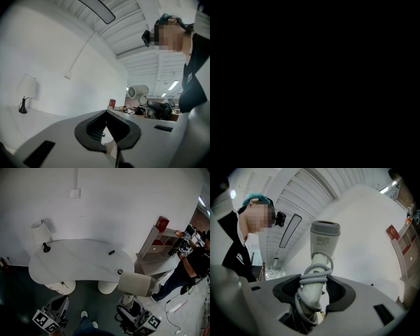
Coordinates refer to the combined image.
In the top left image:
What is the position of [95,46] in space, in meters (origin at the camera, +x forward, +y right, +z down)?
(1.061, -0.214, -0.828)

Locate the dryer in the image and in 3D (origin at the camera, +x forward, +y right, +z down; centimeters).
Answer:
[138, 91], at (25.9, 17.3, 3.7)

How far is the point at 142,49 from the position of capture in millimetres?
1148

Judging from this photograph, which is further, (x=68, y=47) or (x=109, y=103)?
(x=109, y=103)

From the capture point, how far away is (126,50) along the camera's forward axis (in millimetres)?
1406

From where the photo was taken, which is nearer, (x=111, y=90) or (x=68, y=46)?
(x=68, y=46)

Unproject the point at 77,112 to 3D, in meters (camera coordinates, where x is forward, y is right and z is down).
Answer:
(0.754, -0.437, 0.454)

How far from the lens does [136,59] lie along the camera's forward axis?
1.63 m

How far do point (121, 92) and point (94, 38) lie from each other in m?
1.72

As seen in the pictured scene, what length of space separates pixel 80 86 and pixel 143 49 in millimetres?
1730

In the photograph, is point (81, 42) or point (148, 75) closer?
point (81, 42)

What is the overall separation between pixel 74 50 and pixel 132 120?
1.06 meters

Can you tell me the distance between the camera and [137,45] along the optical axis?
3.803 ft

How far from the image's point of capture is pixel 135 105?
5.07 m

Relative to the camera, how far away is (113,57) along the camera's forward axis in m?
1.54

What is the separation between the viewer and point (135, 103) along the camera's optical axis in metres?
5.12

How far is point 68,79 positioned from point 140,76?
2870mm

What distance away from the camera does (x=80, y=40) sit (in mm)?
805
